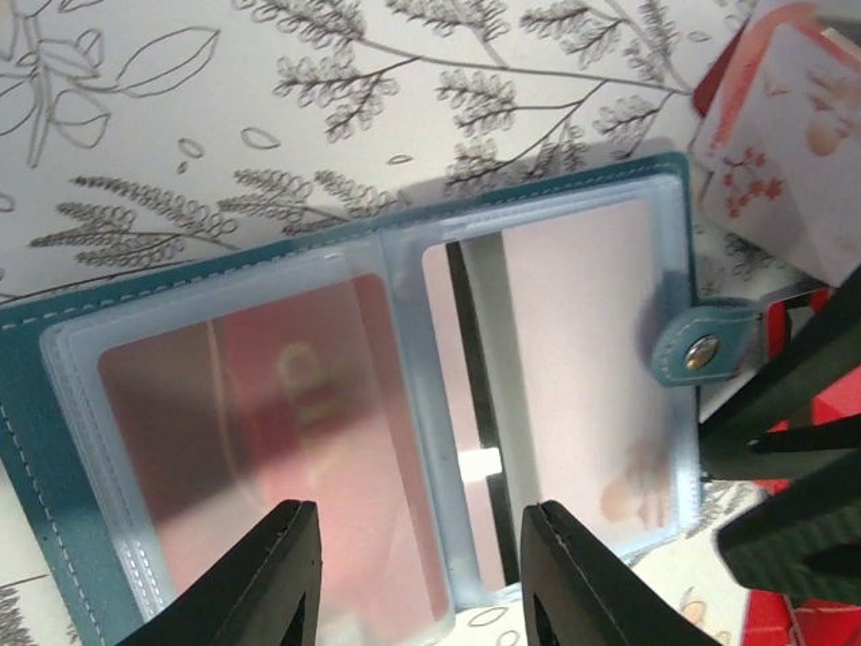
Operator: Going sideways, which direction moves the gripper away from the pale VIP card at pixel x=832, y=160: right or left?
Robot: Left.
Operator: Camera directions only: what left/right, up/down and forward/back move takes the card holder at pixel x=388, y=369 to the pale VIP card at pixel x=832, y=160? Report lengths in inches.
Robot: Right by 4.9 inches, up by 2.2 inches, forward by 1.3 inches.
